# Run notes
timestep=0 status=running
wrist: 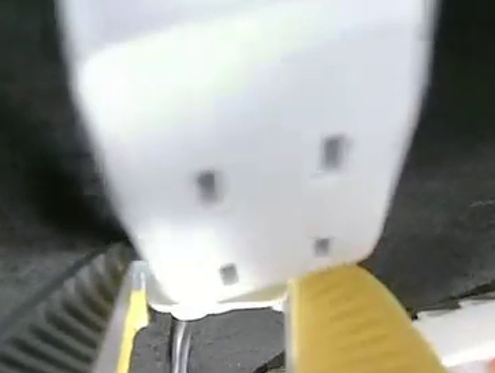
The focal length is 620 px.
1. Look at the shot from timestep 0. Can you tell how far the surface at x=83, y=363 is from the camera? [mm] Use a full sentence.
Seen from the camera, the surface at x=83, y=363 lies at a depth of 91 mm.
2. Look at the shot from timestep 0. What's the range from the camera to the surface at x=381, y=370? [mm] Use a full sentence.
Judging by eye, the surface at x=381, y=370 is 95 mm from the camera.
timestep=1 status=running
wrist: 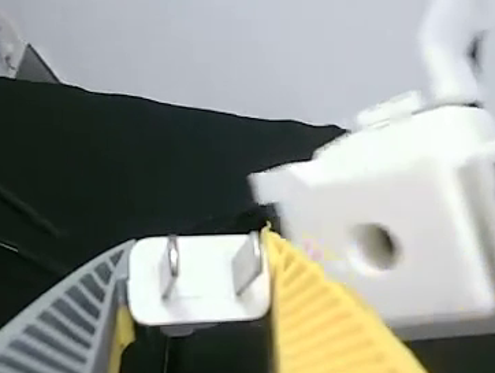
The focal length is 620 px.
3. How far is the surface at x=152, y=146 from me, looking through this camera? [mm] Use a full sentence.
The depth of the surface at x=152, y=146 is 505 mm.
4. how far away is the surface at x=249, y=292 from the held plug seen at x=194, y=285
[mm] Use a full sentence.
The actual distance between the held plug seen at x=194, y=285 and the surface at x=249, y=292 is close to 10 mm.
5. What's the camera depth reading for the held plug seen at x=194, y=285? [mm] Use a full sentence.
The camera depth at the held plug seen at x=194, y=285 is 107 mm.
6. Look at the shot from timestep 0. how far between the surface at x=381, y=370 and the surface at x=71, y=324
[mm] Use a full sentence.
A string stretched from the surface at x=381, y=370 to the surface at x=71, y=324 would measure 47 mm.
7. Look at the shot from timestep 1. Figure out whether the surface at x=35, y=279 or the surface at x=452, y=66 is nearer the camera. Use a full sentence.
Looking at the surface at x=452, y=66 and the surface at x=35, y=279, the camera sits closer to the surface at x=452, y=66.
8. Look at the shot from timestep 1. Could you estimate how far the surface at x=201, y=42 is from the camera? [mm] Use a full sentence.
Measured from the camera, the surface at x=201, y=42 is 970 mm away.
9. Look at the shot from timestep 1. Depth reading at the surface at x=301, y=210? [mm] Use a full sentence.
From where the picture was taken, the surface at x=301, y=210 is about 147 mm away.
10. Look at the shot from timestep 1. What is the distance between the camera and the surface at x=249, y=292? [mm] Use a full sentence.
Relative to the camera, the surface at x=249, y=292 sits at a depth of 110 mm.
